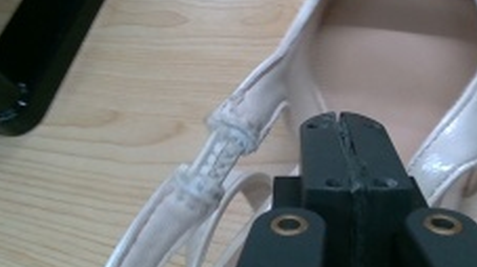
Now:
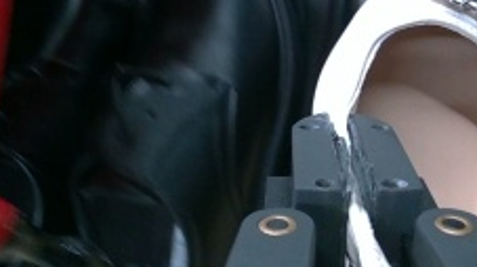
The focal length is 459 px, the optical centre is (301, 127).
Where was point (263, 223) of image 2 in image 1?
on the gripper
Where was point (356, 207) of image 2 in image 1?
moved
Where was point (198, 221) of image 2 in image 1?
out of view
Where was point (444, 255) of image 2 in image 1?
on the gripper
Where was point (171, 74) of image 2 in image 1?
out of view
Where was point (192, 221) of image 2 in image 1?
out of view
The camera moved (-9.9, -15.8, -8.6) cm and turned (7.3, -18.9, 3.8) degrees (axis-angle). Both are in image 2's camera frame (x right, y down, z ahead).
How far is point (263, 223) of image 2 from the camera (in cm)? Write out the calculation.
In image 1: it moves with the camera, so can't triangulate
Depth ≈ 7.4 cm
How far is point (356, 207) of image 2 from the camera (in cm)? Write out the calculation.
In image 1: it moved, so can't triangulate
Depth ≈ 9.0 cm
